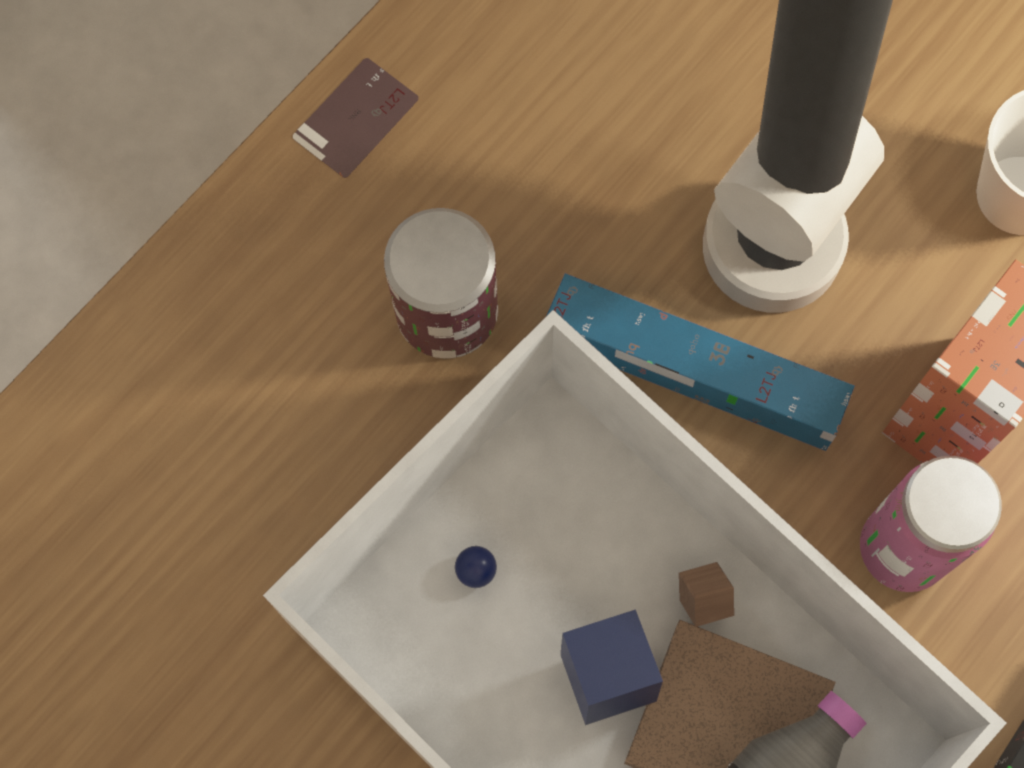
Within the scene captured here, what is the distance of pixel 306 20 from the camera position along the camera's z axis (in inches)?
81.55

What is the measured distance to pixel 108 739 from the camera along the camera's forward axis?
1.160 metres

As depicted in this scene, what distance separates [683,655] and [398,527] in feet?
0.705

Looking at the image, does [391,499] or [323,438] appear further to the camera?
[323,438]

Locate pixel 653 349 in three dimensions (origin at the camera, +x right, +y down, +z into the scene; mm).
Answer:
(98, -24, 1189)

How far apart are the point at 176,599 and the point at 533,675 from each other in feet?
0.827

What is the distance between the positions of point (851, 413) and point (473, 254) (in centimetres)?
29.8

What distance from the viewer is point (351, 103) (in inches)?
50.85

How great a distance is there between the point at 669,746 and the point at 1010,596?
262 millimetres

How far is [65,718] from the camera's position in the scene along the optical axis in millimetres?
1164

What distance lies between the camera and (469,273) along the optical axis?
1.136 meters

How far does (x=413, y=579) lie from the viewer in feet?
3.890

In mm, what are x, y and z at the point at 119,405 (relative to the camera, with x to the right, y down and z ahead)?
(-280, 15, 1227)

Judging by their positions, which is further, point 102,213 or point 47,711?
point 102,213

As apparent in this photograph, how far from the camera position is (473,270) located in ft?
3.728

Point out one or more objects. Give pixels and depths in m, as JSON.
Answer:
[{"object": "box", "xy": [971, 383], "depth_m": 1.058}, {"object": "jar", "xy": [930, 523], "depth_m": 1.047}]

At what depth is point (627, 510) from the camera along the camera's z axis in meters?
1.198

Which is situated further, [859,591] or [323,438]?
[323,438]
